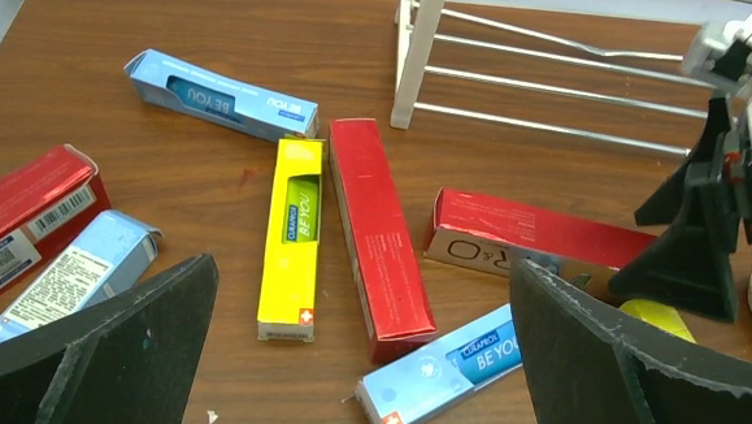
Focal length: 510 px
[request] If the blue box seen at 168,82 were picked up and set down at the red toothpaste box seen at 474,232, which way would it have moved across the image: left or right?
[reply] right
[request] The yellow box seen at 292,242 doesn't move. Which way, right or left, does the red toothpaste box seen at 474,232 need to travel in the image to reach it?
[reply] left
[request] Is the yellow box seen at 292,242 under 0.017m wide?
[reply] no
